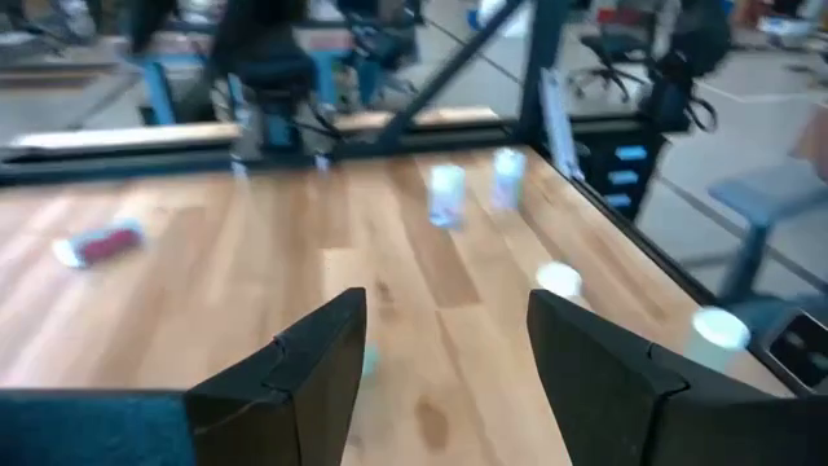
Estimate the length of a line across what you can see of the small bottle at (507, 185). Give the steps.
Actual span ≈ 6.8 cm
Edges: (506, 209), (510, 148)
Span in pixels = √((510 - 506)² + (209 - 148)²) = 61 px
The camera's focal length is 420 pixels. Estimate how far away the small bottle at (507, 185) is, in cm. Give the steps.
Depth = focal length × actual span / span in pixels = 420 × 6.8 / 61 = 46.8 cm
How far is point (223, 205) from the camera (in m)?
0.484
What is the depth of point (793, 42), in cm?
450.4
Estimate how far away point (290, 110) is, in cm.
54.1
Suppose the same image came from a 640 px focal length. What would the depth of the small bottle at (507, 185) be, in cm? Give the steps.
Depth = focal length × actual span / span in pixels = 640 × 6.8 / 61 = 71.3 cm
